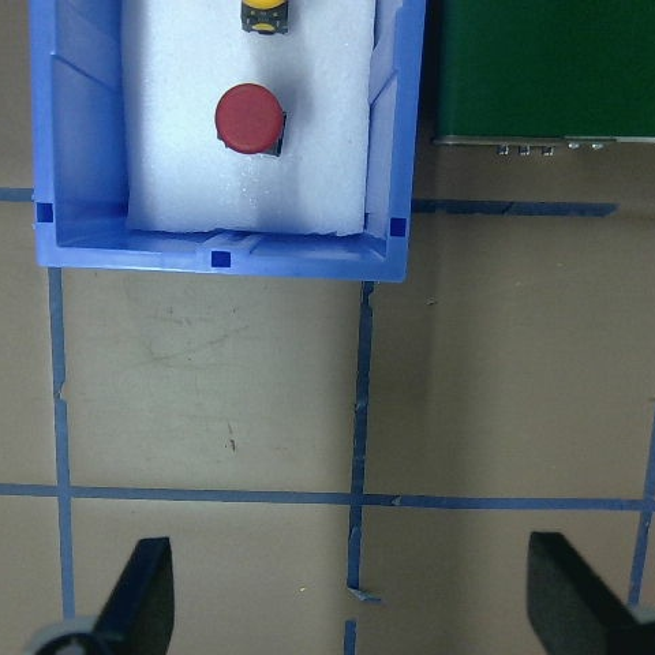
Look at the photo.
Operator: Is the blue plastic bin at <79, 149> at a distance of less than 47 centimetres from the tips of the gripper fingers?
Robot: yes
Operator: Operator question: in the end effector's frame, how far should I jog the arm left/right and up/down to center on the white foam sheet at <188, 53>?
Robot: Move 85 millimetres to the left and 213 millimetres up.
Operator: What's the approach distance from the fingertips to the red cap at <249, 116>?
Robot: 214 millimetres along the approach axis.
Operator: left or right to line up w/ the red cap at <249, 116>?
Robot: Confirmed: left.
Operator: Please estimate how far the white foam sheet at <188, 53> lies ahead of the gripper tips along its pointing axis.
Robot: About 283 millimetres.
